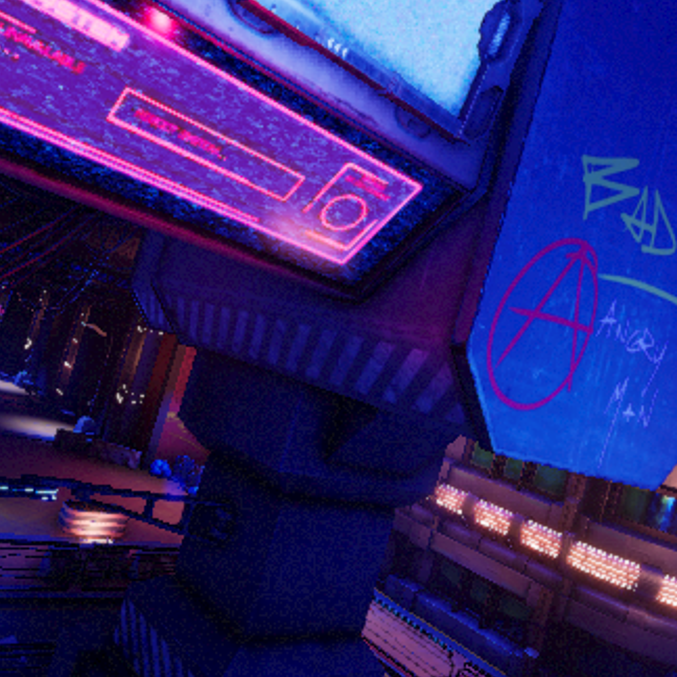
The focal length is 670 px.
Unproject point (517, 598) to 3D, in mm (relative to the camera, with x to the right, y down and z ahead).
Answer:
(5677, 8352, 22174)

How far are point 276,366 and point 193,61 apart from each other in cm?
462

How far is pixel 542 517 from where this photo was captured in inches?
851

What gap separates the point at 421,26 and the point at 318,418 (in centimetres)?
501

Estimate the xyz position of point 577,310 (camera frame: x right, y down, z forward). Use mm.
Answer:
(2145, -268, 6212)

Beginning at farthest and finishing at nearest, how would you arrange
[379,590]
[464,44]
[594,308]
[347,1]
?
[379,590] > [594,308] > [464,44] > [347,1]

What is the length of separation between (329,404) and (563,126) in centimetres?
425

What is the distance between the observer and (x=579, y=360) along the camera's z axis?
636cm

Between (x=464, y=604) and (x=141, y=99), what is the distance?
2285cm

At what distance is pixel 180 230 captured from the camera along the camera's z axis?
496 centimetres

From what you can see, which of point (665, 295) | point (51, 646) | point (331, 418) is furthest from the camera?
point (51, 646)

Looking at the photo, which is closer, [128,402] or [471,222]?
[471,222]

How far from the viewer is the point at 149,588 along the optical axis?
384 inches

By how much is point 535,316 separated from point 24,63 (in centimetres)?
430

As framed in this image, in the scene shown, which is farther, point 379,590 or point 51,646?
point 379,590

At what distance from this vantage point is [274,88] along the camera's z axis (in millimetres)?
4335

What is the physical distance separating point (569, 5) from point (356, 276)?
2.79m

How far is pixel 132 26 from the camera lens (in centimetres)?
375

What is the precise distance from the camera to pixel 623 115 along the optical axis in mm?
6212

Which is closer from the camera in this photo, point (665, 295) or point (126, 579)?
point (665, 295)

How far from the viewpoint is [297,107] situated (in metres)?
4.50

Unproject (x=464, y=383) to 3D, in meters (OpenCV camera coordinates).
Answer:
(1.01, 0.35, 5.51)

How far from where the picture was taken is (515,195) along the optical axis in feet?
17.7
